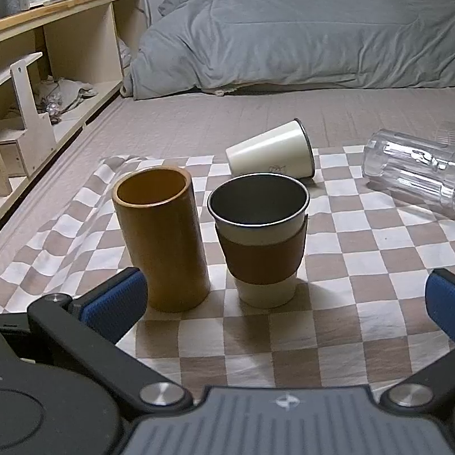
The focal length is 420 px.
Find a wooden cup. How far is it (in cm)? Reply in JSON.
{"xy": [179, 256], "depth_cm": 35.6}
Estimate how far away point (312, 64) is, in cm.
116.5
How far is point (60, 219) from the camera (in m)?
0.556
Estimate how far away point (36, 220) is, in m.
0.583
